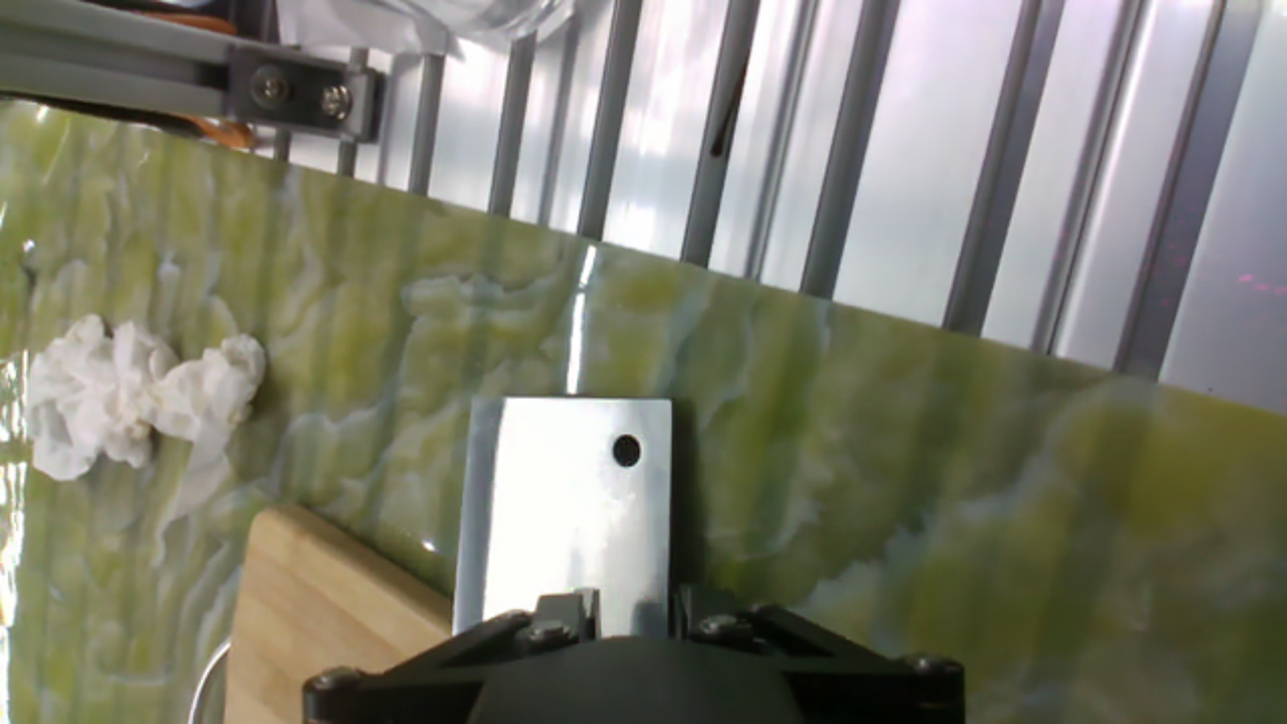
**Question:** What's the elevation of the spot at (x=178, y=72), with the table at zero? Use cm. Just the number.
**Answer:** 5.2

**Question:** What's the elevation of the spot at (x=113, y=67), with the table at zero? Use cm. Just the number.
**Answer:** 7.5

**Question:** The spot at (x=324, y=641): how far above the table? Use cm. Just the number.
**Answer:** 1.7

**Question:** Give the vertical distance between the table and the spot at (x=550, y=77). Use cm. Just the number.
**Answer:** 0.0

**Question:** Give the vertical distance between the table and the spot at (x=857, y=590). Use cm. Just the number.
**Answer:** 0.0

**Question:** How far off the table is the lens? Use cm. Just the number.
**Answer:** 23.5

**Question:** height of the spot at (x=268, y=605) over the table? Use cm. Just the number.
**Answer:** 1.8

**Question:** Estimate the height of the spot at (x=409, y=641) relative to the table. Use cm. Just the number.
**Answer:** 1.7

